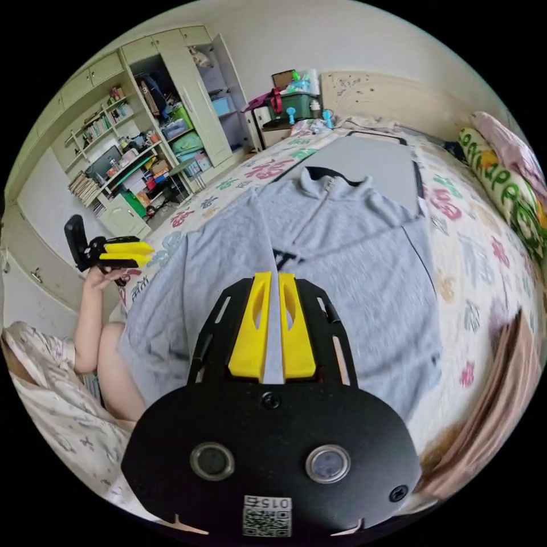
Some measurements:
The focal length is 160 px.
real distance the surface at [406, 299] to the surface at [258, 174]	28.3 in
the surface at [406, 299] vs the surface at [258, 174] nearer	the surface at [406, 299]
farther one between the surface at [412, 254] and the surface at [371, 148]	the surface at [371, 148]
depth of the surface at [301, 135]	37.6 in
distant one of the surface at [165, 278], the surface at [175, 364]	the surface at [165, 278]
